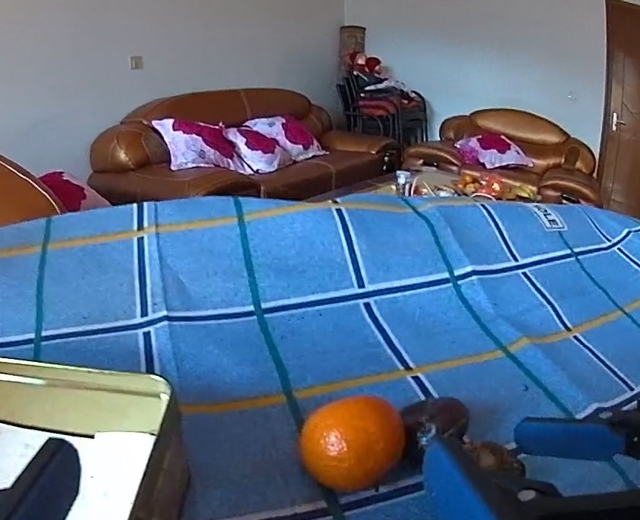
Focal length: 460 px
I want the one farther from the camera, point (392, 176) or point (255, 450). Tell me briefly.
Of the pair point (392, 176) and point (255, 450), the one farther out is point (392, 176).

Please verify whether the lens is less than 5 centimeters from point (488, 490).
no

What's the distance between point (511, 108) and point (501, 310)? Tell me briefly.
Straight-line distance, point (511, 108) to point (501, 310): 403.7 centimeters.

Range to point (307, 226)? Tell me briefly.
Point (307, 226) appears at a camera distance of 34.5 centimeters.

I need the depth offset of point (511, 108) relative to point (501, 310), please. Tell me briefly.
Seen from the camera, point (511, 108) lies further off than point (501, 310) by about 339.6 centimeters.

